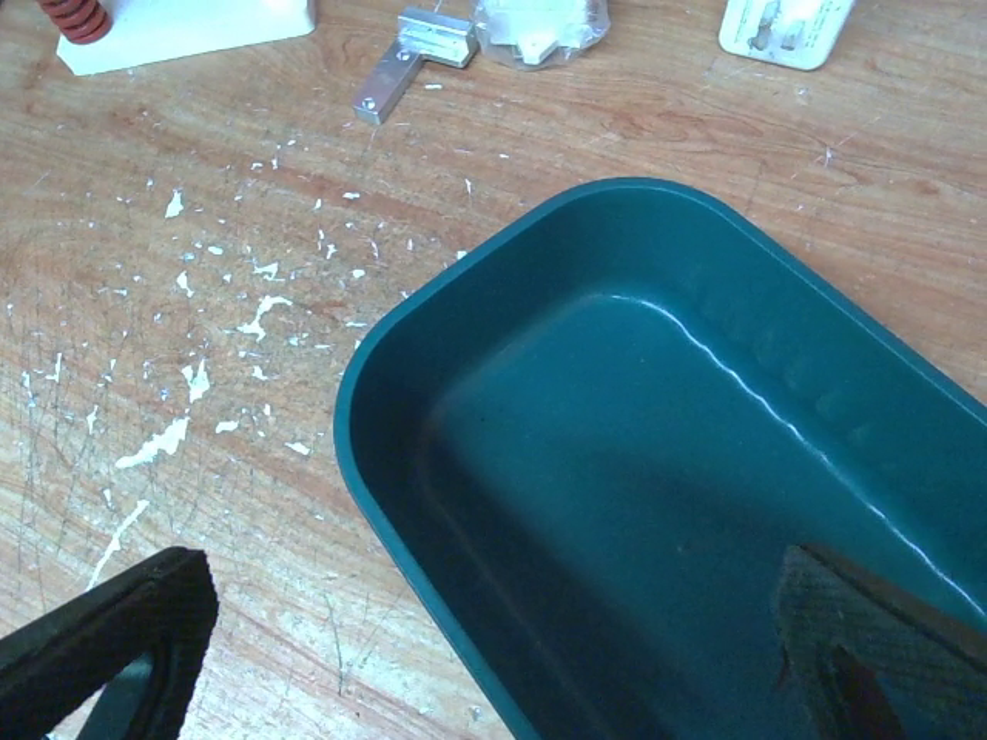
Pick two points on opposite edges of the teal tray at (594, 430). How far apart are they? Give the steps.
Real span: about 16.4 cm
Edges: (443, 629), (887, 333)
Span in pixels = sqrt((887 - 443)^2 + (629 - 333)^2) = 534 px
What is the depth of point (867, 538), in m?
0.223
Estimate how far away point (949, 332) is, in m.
0.255
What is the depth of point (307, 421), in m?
0.268
